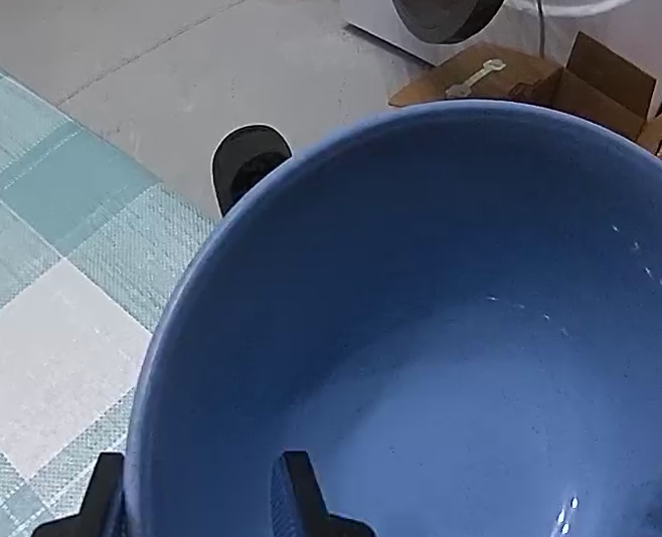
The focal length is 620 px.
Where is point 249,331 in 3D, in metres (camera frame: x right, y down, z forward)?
(-0.020, 0.015, 0.148)

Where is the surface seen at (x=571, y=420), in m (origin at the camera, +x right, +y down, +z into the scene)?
(0.078, 0.046, 0.182)

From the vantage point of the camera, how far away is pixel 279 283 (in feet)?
0.50

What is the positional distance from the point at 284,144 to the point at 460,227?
758mm

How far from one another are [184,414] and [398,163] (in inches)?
3.19

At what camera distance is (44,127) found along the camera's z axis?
0.31 metres

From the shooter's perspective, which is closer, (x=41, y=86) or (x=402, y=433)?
(x=402, y=433)

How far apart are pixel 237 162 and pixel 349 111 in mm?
251

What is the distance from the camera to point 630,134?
850 millimetres

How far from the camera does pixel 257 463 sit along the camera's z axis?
0.510 ft

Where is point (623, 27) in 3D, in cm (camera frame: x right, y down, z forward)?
(43.4, -34.4, 77.3)

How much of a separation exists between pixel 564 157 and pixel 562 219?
19 millimetres

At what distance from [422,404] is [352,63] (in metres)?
0.99

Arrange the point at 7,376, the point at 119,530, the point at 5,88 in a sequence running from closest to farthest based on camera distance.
1. the point at 119,530
2. the point at 7,376
3. the point at 5,88

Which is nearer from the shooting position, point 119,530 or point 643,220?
point 119,530

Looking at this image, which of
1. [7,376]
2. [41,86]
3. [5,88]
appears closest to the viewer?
[7,376]

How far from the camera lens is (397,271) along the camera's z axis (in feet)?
0.57

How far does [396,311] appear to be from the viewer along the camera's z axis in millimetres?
180

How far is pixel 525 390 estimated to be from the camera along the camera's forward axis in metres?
0.19

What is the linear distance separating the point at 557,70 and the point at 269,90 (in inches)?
18.96

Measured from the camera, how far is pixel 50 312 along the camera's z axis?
0.793 feet

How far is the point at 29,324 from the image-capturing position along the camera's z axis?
23.7 centimetres

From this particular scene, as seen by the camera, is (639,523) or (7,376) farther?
(7,376)
